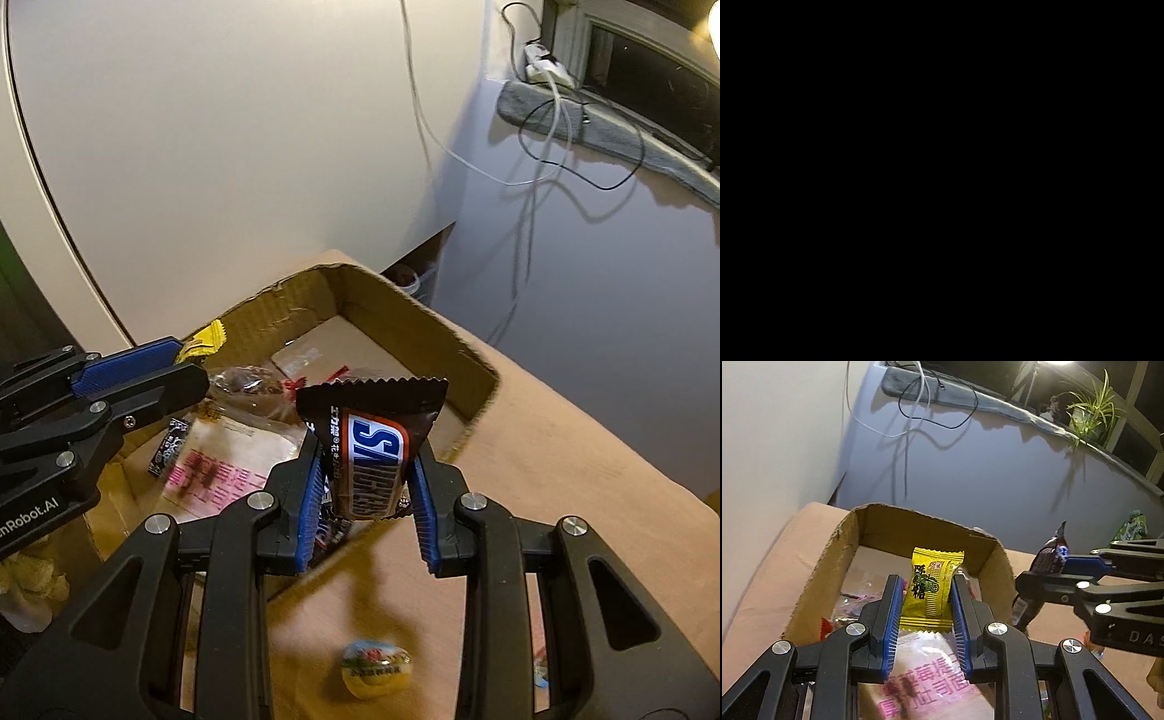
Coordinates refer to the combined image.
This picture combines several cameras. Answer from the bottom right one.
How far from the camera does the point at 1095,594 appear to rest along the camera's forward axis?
108 millimetres

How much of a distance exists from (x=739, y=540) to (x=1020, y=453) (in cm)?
72.7

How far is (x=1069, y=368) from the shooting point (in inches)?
44.19

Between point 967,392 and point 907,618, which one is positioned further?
point 967,392

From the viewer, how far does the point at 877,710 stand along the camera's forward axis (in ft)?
0.428

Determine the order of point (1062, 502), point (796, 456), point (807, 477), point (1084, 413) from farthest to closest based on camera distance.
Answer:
point (1062, 502) > point (1084, 413) > point (807, 477) > point (796, 456)

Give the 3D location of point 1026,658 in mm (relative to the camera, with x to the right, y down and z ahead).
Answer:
(26, 37, 68)

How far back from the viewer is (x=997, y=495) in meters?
0.782

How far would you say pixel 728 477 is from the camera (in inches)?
5.51

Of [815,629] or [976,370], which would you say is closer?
[815,629]

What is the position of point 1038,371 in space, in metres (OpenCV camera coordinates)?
(0.587, -0.973, 1.134)

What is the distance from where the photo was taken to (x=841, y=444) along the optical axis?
0.518 meters

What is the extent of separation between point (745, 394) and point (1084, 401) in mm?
1021

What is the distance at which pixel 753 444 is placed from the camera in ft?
0.541

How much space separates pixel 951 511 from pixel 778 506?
59.1 centimetres

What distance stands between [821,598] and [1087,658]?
7.43 inches

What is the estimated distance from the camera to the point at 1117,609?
0.089 meters

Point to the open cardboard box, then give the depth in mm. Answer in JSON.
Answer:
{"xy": [930, 528], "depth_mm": 281}

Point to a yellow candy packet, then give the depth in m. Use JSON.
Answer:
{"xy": [926, 591], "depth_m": 0.120}
